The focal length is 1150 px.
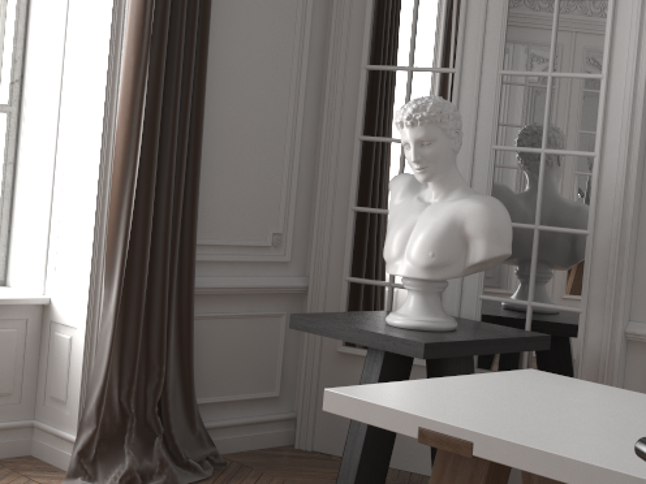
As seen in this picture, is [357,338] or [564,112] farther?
[564,112]

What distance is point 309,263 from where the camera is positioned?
564 centimetres

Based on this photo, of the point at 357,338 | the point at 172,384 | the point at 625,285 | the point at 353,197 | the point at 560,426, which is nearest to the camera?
the point at 560,426

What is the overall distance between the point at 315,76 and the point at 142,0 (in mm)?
1068

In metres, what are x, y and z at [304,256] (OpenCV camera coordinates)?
(-0.09, 0.07, 5.63)

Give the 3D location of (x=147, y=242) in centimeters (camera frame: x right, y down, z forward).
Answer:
(-71, 0, 484)

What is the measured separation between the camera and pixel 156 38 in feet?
15.8

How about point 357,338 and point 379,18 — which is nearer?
point 357,338

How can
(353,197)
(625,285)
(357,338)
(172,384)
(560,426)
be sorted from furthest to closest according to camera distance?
(353,197) → (172,384) → (625,285) → (357,338) → (560,426)

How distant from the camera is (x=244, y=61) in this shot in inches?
208

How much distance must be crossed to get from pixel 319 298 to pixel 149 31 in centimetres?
152

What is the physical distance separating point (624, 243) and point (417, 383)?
68.8 inches

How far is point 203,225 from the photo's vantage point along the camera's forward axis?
522 centimetres

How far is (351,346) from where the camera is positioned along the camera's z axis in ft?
17.9

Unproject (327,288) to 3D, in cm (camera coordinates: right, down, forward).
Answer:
(3, 22, 551)

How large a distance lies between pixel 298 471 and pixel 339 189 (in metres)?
1.31

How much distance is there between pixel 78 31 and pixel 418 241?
69.0 inches

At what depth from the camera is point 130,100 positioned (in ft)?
15.7

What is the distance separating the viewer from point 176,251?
4.94 m

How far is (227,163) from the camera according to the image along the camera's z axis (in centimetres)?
527

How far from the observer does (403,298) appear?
5.29 metres

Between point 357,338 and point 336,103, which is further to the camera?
point 336,103

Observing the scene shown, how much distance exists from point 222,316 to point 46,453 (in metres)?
0.94
